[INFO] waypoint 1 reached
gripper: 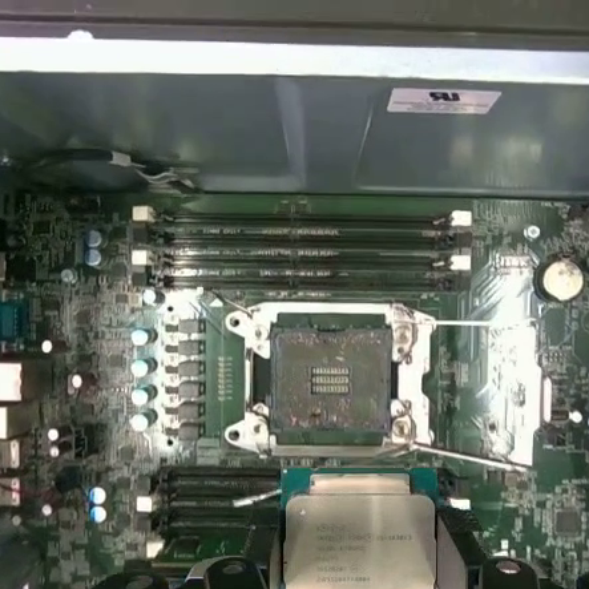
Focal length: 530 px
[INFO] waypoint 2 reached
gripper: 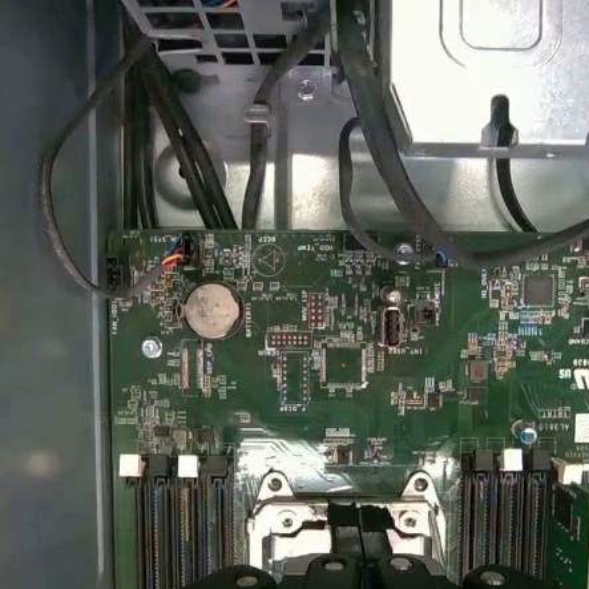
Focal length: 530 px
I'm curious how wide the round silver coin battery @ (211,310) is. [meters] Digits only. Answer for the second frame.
0.022
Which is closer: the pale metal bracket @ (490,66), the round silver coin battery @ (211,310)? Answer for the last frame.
pale metal bracket
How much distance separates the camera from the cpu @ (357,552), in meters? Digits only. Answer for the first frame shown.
0.150
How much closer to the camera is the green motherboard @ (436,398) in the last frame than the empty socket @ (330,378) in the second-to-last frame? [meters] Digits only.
0.057
